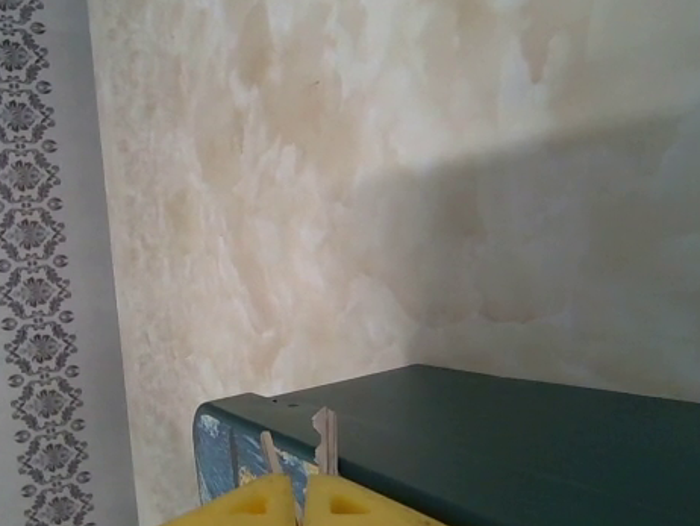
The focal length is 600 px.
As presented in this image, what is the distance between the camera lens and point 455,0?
0.17 meters

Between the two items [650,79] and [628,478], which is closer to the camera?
[628,478]

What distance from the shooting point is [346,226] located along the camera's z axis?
22.8 centimetres

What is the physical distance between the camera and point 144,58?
42.1cm

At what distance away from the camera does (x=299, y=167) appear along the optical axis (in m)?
0.25

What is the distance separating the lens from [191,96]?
0.35 metres

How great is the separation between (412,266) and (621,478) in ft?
0.38

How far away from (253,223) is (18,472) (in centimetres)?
47.6

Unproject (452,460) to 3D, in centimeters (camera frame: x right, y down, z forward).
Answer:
(1.7, 3.2, 9.8)

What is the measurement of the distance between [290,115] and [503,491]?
20.1cm

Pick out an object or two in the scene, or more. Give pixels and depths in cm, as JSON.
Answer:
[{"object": "key", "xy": [325, 443], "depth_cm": 10.1}]

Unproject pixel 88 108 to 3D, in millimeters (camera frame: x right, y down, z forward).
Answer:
(-276, -164, 611)

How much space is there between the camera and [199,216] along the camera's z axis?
357mm

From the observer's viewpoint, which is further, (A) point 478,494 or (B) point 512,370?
(B) point 512,370

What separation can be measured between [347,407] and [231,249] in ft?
0.66

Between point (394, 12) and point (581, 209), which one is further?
point (394, 12)

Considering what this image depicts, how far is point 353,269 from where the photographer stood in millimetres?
226

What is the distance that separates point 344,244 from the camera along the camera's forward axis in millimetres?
229
